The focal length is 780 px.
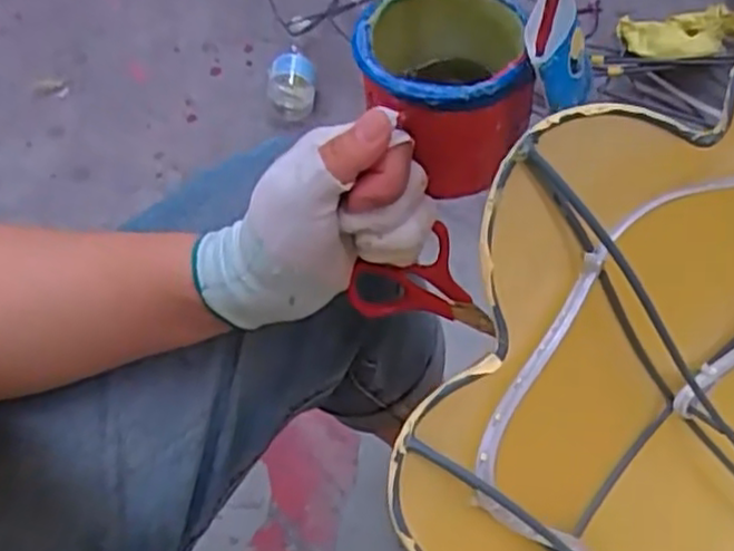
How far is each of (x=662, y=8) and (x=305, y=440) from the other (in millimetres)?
885

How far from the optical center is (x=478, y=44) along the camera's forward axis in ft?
1.368

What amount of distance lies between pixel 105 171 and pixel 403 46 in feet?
2.593

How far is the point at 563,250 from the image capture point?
1.004ft

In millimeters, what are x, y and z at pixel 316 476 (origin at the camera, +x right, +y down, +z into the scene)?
(-55, 231, 896)

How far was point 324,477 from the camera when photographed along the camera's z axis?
0.894 meters

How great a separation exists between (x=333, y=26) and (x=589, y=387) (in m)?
0.852

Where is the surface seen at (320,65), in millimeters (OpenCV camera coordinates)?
(-66, -313, 1183)

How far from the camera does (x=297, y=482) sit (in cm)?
89.8

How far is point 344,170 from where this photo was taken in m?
0.353

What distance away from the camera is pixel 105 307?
0.397m

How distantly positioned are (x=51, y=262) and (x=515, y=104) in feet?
0.791

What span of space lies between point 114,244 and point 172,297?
4.5 centimetres

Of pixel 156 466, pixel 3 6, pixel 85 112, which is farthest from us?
pixel 3 6

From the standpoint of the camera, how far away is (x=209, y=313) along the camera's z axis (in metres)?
0.396

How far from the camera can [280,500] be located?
2.939ft

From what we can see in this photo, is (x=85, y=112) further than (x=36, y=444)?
Yes

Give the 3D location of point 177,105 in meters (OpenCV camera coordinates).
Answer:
(-0.272, -0.247, 1.181)

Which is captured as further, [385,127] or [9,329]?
[9,329]

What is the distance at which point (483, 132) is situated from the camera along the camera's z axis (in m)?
0.369

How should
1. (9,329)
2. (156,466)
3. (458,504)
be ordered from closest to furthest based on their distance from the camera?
(458,504) < (9,329) < (156,466)

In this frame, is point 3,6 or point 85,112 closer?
point 85,112

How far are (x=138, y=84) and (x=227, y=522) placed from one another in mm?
668
